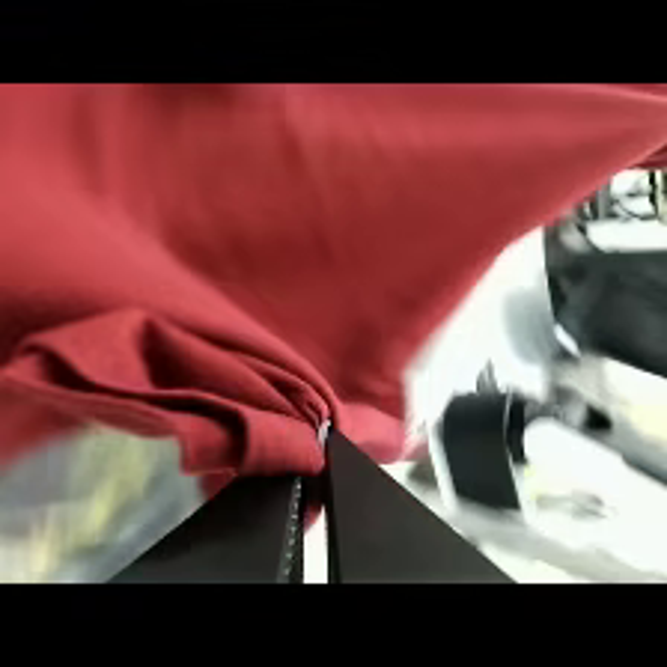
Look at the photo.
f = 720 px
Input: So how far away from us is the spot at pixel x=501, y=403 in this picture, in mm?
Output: Close to 755 mm.
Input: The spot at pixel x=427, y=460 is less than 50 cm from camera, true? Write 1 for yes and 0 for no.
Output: 0
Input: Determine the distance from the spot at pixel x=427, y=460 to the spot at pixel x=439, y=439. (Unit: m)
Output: Just about 0.031 m.
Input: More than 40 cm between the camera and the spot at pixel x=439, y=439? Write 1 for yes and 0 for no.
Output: 1
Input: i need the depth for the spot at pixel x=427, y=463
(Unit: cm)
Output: Its depth is about 75.1 cm.
